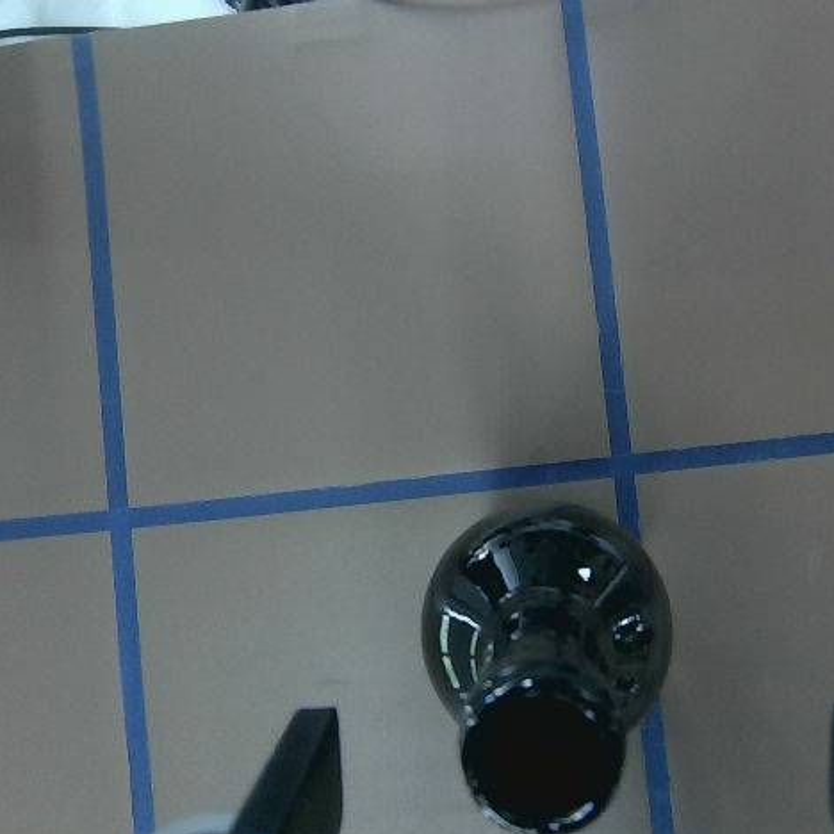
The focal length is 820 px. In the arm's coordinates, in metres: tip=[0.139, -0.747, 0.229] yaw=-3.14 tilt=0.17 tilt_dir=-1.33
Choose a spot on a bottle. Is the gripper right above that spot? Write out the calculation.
Bottle: pixel (544, 622)
Going straight down, the gripper lands at: (580, 726)
Error right in the picture ≈ -0.007 m
Error up in the picture ≈ 0.017 m
Picture right, in the arm's axes = (cos(yaw), sin(yaw)) = (cos(-3.14), sin(-3.14)) = (-1.000, -0.002)
Picture up, in the arm's axes = (-sin(yaw), cos(yaw)) = (0.002, -1.000)
Move = error right × picture right + error up × picture up = -0.007 × (-1.000, -0.002) + 0.017 × (0.002, -1.000) = (0.007, -0.017) m
Target = tip + move = (0.139, -0.747) + (0.007, -0.017) = (0.146, -0.764) m
Length of the move = √(0.007² + (-0.017)²) = 0.018 m
Lined up (within 0.02 m)? 0.018 < 0.02, so yes
